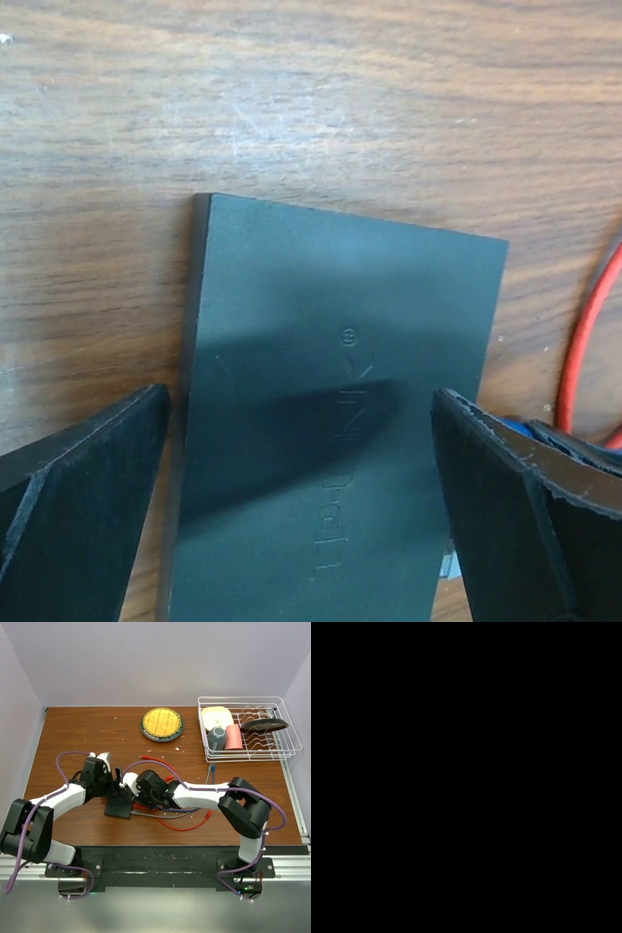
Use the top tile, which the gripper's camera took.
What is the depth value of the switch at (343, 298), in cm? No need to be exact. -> Around 15cm.
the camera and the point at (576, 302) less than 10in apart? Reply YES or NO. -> YES
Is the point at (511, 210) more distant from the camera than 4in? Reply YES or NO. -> YES
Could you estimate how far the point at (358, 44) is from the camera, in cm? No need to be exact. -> Somewhere near 16cm.
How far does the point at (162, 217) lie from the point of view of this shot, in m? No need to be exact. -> Estimated at 0.15m.
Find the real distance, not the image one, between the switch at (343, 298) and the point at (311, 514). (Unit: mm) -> Straight line: 70mm.
